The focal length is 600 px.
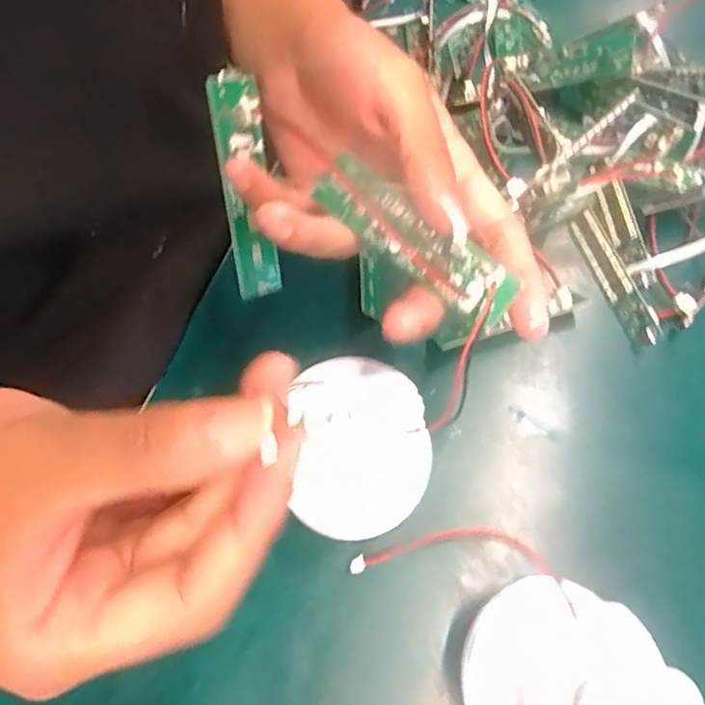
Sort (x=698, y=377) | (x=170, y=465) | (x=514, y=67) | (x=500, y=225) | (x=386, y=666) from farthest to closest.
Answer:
1. (x=514, y=67)
2. (x=698, y=377)
3. (x=386, y=666)
4. (x=500, y=225)
5. (x=170, y=465)

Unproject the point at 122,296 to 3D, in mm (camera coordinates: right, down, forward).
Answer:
(-114, -29, 299)

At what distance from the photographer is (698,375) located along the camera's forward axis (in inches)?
11.93

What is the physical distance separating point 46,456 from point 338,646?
0.565 feet

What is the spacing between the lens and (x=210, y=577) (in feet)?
0.495

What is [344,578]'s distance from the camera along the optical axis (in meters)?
0.280

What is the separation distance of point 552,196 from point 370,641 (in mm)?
219

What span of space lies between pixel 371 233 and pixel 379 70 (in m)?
0.059

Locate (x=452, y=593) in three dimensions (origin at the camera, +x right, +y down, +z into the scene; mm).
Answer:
(44, 104, 273)

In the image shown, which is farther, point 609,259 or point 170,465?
point 609,259

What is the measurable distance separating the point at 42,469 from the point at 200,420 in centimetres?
3.8

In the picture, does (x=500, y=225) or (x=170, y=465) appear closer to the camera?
(x=170, y=465)

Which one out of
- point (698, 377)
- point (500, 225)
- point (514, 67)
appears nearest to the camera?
point (500, 225)

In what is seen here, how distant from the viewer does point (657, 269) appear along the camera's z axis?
30.5 centimetres

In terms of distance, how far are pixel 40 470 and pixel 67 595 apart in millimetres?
32

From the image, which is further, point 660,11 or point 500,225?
point 660,11

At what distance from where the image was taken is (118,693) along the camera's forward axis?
0.260 meters

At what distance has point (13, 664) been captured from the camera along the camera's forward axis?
15.2 centimetres

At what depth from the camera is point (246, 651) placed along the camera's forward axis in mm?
271

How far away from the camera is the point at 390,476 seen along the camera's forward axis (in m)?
0.270

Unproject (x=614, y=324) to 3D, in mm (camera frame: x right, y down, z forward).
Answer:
(139, -16, 313)

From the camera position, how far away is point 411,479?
267 millimetres

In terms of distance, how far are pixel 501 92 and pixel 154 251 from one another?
22.1cm
